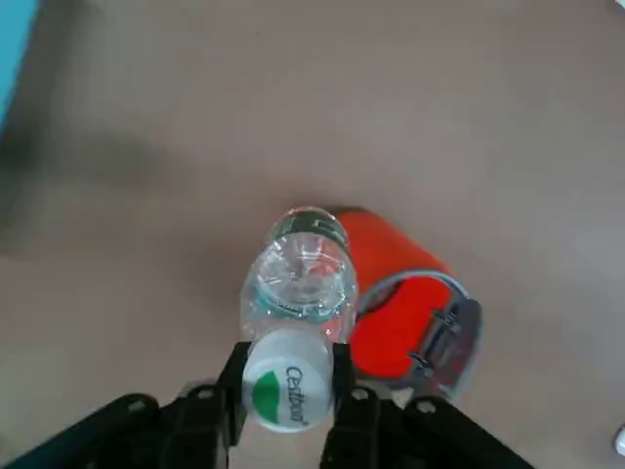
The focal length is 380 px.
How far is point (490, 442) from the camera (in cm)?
8.9
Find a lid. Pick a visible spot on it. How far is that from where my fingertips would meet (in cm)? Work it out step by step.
Where the fingertips would meet: pixel (294, 362), depth ≈ 15.6 cm
Lid: pixel (287, 373), depth ≈ 12.3 cm
Ahead = object depth - fingertip depth = 12.3 - 15.6 = -3.3 cm
Right of the fingertips ≈ 0.0 cm
Down from the fingertips ≈ -0.7 cm
Distance = sqrt(ahead^2 + right^2 + down^2) = sqrt((-3.3)^2 + 0.0^2 + (-0.7)^2) = 3.4 cm
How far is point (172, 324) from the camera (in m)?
0.580
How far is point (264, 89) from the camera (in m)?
0.498
